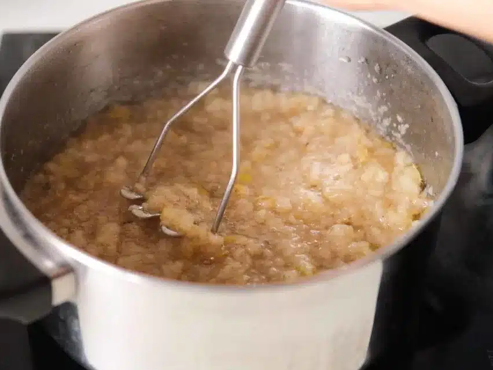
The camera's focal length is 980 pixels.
How far does pixel (256, 171) lie from the point of view of this shot?
roughly 0.57 m
What is the distance between the camera and the metal masher shaft located at (234, 149)?
roughly 0.50 m
Is pixel (174, 204) out past 0.8 m from the camera? (Y/N)
N
Pixel (464, 287): less than 0.3 m from camera? (Y/N)
N
Distance between the metal masher shaft located at (234, 149) and pixel (178, 209) please
roughly 0.05 m
camera to pixel (178, 209) distance pls
roughly 0.52 m
Quick check: how far is pixel (464, 287) from pixel (174, 204)?
roughly 0.16 m
